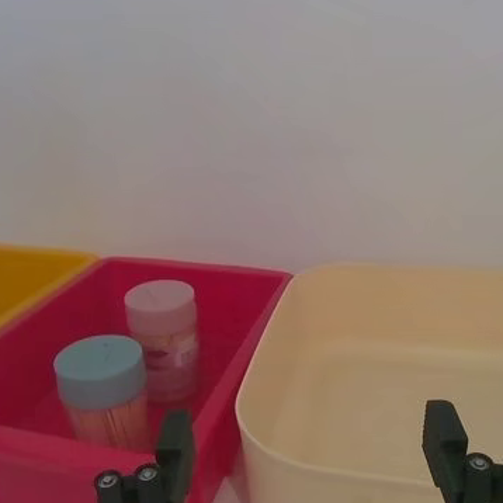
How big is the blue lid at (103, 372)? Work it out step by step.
Actual size ~ 4.7 cm
Opposite edges: (57, 379), (144, 366)
Apparent size = sqrt((144 - 57)**2 + (379 - 366)**2) = 88 px
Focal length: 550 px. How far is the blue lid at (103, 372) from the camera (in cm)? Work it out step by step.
Distance from the camera = focal length * actual size / apparent size = 550 * 4.7 / 88 = 29.4 cm
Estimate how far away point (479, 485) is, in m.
0.14
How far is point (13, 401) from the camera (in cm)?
37.8
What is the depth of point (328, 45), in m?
0.44
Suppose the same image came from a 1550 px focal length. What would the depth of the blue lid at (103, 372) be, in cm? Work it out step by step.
Distance from the camera = focal length * actual size / apparent size = 1550 * 4.7 / 88 = 82.8 cm
